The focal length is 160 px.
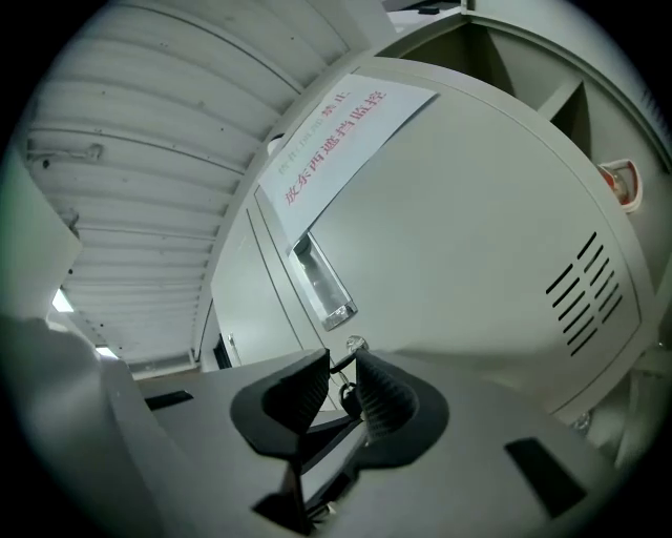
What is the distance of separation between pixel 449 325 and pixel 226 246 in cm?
39.9

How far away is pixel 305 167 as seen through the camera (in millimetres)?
172

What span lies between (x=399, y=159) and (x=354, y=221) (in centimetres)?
6.5

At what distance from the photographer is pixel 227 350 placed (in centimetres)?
31.0

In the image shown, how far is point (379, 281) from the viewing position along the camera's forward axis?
12.0 centimetres

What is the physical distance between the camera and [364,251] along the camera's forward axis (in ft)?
0.419

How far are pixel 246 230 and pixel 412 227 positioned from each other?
25.8 cm

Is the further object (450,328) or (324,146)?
(324,146)

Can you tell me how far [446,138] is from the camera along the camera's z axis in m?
0.090

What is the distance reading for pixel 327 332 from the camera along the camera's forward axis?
0.147 metres

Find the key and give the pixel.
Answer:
(345,398)

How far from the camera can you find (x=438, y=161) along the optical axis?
0.095 meters

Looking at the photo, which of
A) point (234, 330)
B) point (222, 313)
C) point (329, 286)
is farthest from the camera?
point (222, 313)

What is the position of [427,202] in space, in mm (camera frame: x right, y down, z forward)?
(64, -48, 101)

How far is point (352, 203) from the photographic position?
135 mm

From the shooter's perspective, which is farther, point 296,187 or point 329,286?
point 296,187

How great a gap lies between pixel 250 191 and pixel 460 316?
339 mm

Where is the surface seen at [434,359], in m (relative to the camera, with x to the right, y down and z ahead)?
(0.067, 0.064, 0.094)

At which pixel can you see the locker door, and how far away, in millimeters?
(462, 232), 89 millimeters
